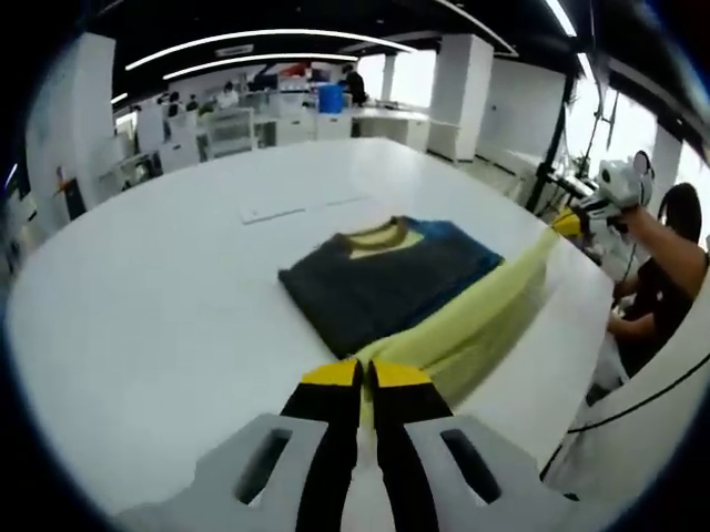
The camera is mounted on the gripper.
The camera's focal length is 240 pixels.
<question>Which is the closer of the two, the garment at (388, 293) or the point at (285, 208)?</question>
<answer>garment at (388, 293)</answer>
<question>What's the as-the-crow-flies distance from the point at (417, 73) to the garment at (388, 293)? Answer in centimeters. Just the number.</question>
<answer>595.4</answer>
<question>Is the point at (414, 123) set back farther from the camera than the point at (417, 73)? (Y/N)</question>
<answer>N</answer>
<question>Say the depth of the point at (185, 398). Answer in centimeters. Just the number.</question>
<answer>16.2</answer>
<question>What is the distance between the camera and the point at (353, 379)? Answer in centimeters. Just the number.</question>
<answer>9.2</answer>
<question>What's the spatial distance between the point at (391, 94) and the point at (285, 208)? Answer in centimeters. Just the number.</question>
<answer>612.6</answer>
<question>Depth estimate for the point at (536, 258), please. Answer in centimeters. Just the number.</question>
<answer>24.8</answer>
